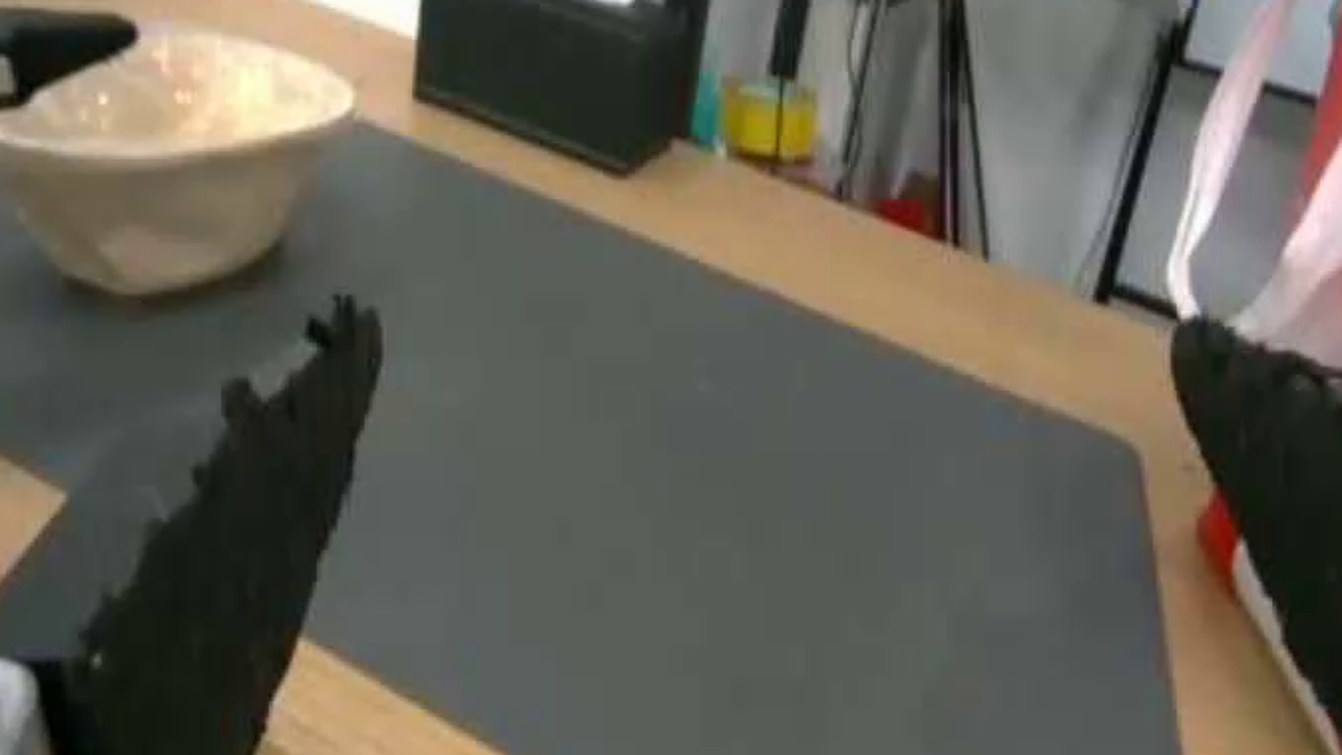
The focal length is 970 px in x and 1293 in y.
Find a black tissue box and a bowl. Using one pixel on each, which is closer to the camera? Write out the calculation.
Black tissue box: at (582, 76), depth ≈ 76.6 cm
Bowl: at (152, 170), depth ≈ 41.0 cm
Compare the depths: 41.0 < 76.6
Closer to the camera: bowl
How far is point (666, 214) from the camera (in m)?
0.74
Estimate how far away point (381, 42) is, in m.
0.93
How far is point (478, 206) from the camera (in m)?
0.66
